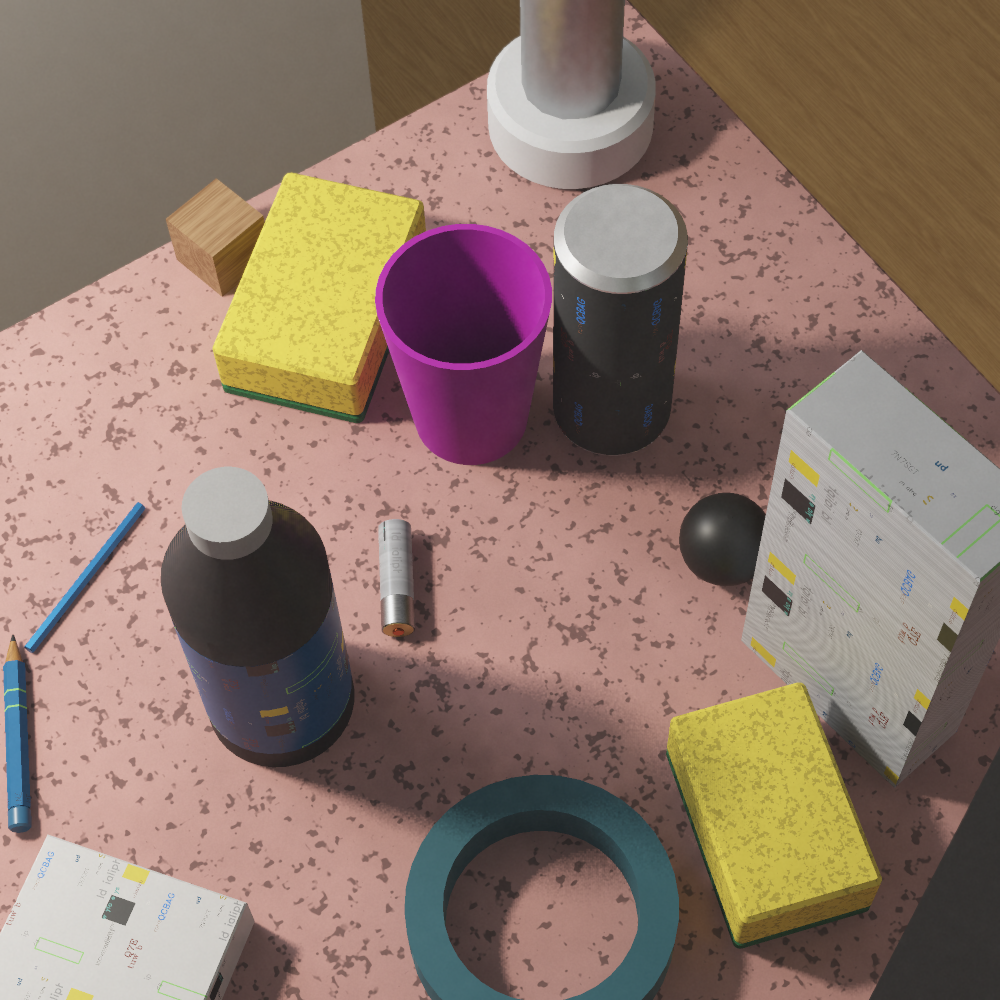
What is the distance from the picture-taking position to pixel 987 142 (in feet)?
6.632

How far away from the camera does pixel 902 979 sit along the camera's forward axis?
526 mm

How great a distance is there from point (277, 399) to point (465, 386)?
0.402ft

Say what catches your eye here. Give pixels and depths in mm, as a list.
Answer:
- cup [466,321]: 891 mm

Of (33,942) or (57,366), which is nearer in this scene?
(33,942)

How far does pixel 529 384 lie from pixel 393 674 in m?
0.135

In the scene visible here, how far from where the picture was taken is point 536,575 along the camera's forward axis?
0.871m

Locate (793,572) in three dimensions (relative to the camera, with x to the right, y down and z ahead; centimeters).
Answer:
(11.2, 2.8, 76.8)

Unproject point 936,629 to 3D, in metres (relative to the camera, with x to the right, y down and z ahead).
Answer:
(0.152, 0.045, 0.702)

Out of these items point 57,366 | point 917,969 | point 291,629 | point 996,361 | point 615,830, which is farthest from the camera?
point 996,361

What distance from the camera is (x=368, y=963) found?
0.790 metres

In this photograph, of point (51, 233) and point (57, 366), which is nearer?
point (57, 366)

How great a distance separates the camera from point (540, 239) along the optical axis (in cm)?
95.7

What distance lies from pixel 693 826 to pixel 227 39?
2.492ft

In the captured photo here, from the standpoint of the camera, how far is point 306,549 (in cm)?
73.3

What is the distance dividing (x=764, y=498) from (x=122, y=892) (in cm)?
32.2

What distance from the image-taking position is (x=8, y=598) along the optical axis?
2.856ft

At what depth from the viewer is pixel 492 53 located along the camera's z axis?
209.1 cm
